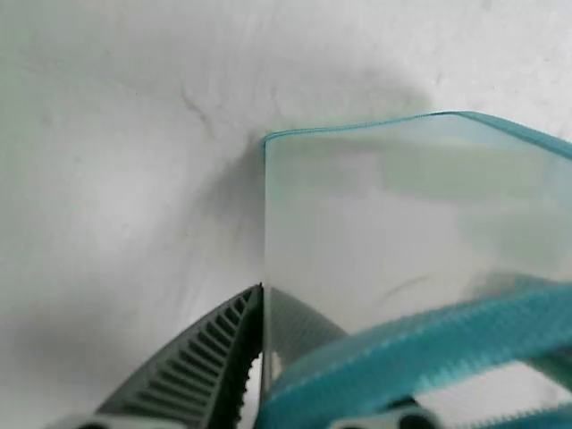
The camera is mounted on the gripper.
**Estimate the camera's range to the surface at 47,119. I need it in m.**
0.254 meters

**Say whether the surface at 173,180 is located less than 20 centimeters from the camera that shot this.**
no

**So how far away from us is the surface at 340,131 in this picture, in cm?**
25.4 centimeters

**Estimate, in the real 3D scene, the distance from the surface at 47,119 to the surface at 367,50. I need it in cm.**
20.5 centimeters

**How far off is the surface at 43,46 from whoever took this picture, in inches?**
9.8 inches

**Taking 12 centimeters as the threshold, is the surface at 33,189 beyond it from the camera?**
yes

